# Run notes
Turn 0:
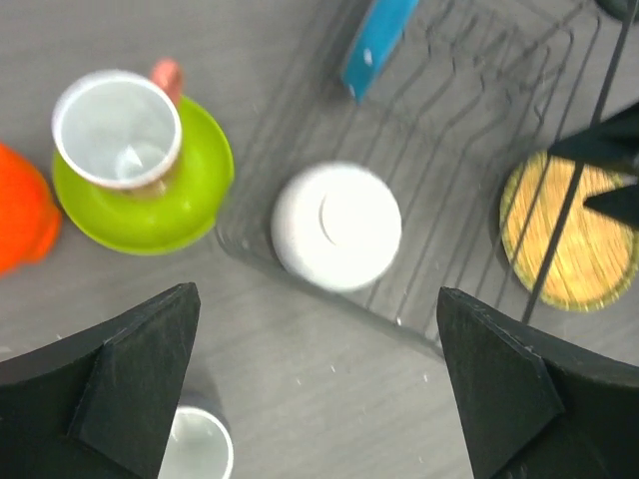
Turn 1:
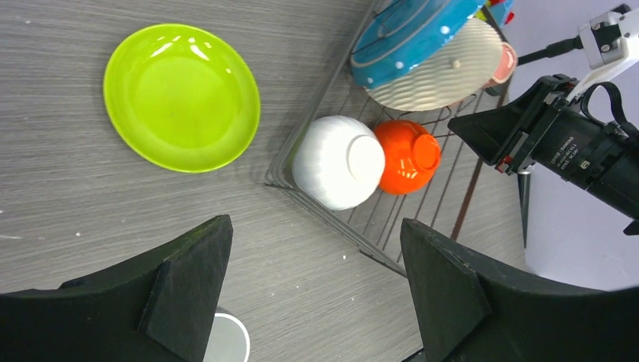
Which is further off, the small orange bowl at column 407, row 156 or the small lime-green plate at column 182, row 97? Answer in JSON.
{"result": "small orange bowl"}
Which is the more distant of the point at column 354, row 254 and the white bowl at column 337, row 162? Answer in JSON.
{"result": "point at column 354, row 254"}
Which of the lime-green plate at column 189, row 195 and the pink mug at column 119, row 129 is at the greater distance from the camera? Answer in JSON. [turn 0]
{"result": "lime-green plate"}
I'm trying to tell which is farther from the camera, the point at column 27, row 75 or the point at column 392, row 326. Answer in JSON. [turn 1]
{"result": "point at column 392, row 326"}
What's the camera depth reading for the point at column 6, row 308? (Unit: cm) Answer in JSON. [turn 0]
{"result_cm": 36.1}
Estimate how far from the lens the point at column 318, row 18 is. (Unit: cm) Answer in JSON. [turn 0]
{"result_cm": 45.8}
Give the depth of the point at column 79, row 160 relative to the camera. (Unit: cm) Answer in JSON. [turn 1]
{"result_cm": 29.6}
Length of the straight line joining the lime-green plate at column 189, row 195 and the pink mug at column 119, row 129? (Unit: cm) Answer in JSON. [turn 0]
{"result_cm": 8.9}
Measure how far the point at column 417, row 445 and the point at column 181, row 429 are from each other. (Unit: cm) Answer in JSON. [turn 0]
{"result_cm": 22.3}
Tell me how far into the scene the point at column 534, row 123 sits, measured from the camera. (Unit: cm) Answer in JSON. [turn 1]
{"result_cm": 31.7}
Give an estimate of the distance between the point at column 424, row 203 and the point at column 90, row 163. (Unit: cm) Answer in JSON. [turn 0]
{"result_cm": 31.1}
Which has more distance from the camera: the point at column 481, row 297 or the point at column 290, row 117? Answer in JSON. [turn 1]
{"result": "point at column 290, row 117"}
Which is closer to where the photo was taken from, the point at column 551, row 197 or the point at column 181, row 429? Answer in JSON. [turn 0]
{"result": "point at column 181, row 429"}
